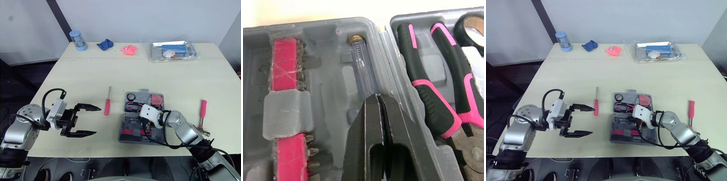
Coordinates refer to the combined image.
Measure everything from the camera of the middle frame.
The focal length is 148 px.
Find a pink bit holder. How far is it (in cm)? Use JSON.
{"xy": [285, 64], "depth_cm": 10.6}
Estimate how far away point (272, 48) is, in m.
0.112
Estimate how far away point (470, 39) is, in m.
0.126
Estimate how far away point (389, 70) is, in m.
0.109
